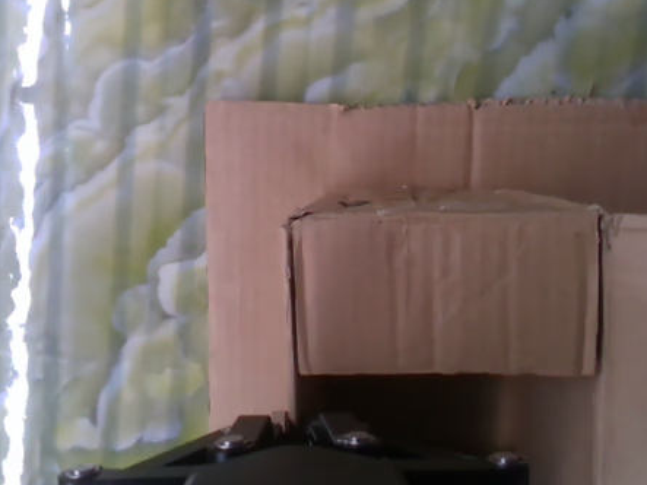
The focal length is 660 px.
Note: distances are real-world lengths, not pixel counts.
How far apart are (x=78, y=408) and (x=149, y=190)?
146 mm

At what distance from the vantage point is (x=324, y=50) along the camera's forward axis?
1.219ft

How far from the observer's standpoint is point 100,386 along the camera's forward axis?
1.346 feet

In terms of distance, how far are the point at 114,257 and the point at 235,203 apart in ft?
0.279

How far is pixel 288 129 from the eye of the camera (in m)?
0.370

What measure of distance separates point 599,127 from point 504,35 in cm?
7.2

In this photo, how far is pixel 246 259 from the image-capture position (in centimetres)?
38.2

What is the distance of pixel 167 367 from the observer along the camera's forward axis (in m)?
0.405

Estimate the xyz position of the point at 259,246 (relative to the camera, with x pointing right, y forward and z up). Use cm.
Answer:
(-3.7, 38.0, -0.2)

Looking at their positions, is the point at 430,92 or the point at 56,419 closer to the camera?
the point at 430,92

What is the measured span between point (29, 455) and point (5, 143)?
19.7 centimetres

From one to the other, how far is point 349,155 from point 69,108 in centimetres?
16.8

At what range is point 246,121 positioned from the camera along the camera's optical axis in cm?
37.1

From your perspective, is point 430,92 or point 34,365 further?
point 34,365

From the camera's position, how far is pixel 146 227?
0.393 metres

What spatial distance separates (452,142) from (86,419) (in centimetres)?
28.0

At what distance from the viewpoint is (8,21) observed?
1.247 ft

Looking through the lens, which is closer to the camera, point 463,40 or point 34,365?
point 463,40

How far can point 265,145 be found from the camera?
1.220 ft

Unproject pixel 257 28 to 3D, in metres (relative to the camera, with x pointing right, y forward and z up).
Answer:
(-0.037, 0.372, 0.121)

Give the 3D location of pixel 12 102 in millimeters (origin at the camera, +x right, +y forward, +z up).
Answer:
(-184, 387, 82)
